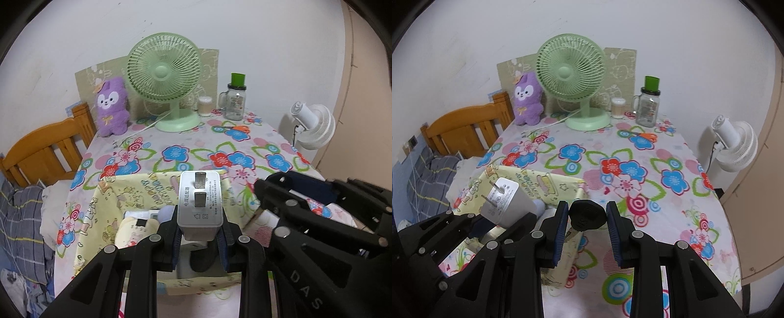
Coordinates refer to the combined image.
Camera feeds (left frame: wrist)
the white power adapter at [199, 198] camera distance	8.6 centimeters
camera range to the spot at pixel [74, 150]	54.3 centimeters
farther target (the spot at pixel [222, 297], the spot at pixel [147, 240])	the spot at pixel [222, 297]
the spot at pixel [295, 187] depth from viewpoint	11.4 centimeters
